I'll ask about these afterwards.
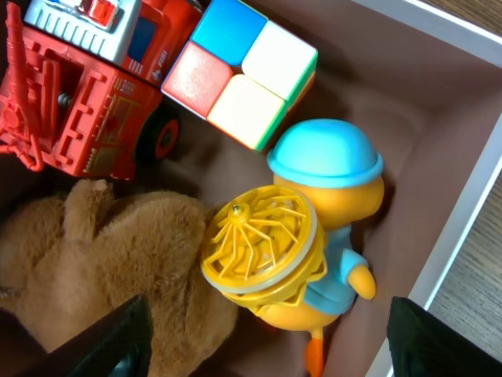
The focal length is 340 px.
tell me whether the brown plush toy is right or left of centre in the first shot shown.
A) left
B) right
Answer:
A
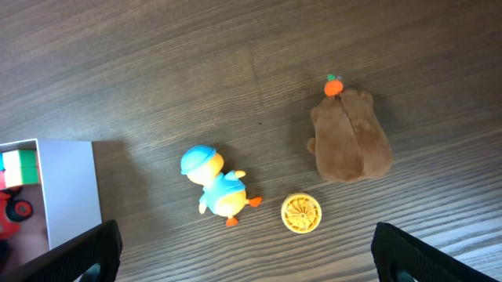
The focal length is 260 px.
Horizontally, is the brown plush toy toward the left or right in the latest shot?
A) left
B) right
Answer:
B
